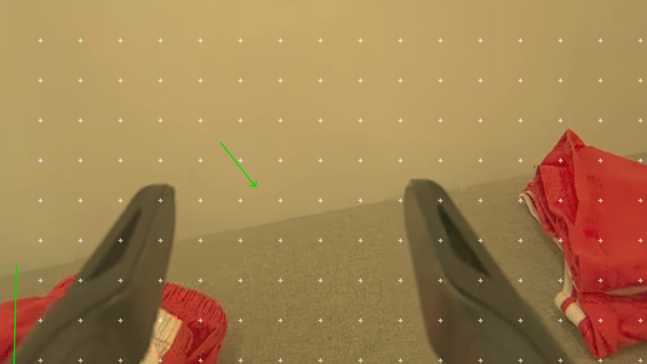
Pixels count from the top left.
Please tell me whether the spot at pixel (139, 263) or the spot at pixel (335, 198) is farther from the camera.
The spot at pixel (335, 198) is the farther one.
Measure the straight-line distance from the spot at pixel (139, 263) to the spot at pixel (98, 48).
Close to 21.9 inches.
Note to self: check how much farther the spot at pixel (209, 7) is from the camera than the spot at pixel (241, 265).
My estimate is 5.8 inches.
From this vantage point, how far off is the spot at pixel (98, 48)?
Its depth is about 22.9 inches.
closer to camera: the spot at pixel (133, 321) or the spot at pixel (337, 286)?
Closer: the spot at pixel (133, 321)
